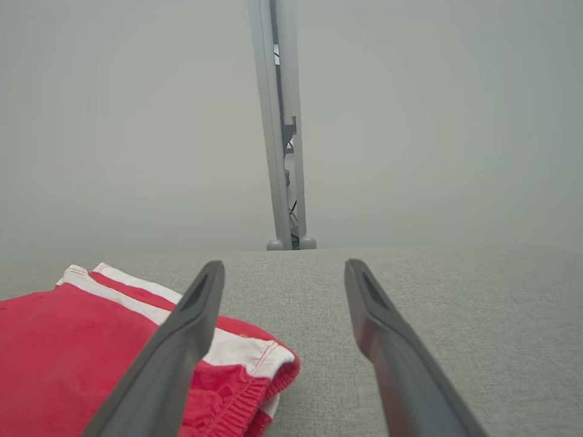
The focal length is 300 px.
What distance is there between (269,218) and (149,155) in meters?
0.287

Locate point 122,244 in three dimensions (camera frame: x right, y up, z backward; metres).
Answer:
(-0.411, -0.062, -0.705)

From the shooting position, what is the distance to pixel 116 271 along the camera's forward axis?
337 millimetres

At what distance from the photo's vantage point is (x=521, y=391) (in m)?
0.181

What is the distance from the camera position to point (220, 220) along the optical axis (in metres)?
0.680

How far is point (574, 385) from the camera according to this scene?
183mm

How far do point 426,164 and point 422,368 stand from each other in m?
0.625

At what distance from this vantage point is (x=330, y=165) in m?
0.637

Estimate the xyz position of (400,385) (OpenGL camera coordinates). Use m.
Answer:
(0.023, -0.036, -0.062)

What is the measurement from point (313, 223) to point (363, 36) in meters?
0.367

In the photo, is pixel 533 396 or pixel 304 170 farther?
pixel 304 170

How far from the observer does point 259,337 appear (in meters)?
0.176

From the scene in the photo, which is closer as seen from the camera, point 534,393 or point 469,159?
point 534,393

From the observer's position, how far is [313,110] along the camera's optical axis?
599 millimetres

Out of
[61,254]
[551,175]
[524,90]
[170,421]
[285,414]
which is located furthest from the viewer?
[61,254]

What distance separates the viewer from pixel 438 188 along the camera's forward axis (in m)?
0.639

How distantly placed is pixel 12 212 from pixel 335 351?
0.847 m

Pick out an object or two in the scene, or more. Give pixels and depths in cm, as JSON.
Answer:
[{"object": "garment", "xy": [43, 359], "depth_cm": 20.1}]
